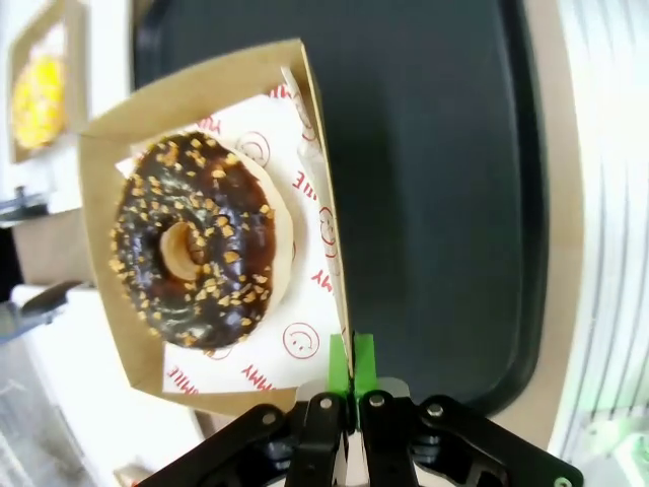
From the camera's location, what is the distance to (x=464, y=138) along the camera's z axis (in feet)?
0.64

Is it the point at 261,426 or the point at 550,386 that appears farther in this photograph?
the point at 550,386

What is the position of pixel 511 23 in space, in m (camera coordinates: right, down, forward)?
(0.109, -0.130, 0.165)

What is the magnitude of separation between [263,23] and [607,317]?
412mm

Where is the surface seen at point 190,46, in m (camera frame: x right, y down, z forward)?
(-0.098, -0.148, 0.228)

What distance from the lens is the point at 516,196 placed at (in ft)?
0.63

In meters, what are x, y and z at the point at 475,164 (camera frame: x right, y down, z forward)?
(0.087, -0.048, 0.196)

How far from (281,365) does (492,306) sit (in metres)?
0.14

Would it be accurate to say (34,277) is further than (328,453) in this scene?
Yes

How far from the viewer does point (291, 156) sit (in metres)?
0.14

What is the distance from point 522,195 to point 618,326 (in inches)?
9.87

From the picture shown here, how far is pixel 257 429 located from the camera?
0.305 ft

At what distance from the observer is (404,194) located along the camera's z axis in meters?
0.21

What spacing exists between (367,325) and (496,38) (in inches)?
7.80

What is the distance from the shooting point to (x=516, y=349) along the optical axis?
0.689ft

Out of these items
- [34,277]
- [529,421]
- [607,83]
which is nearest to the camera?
[529,421]

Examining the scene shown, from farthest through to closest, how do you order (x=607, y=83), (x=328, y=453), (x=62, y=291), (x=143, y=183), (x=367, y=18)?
(x=62, y=291)
(x=607, y=83)
(x=367, y=18)
(x=143, y=183)
(x=328, y=453)

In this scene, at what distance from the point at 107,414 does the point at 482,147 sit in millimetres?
464

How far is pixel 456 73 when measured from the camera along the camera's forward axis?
18.6cm

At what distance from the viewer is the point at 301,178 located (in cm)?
13.8

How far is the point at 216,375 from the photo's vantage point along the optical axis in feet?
0.53

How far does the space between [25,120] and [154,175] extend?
0.27 metres

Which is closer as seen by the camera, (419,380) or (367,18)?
(367,18)
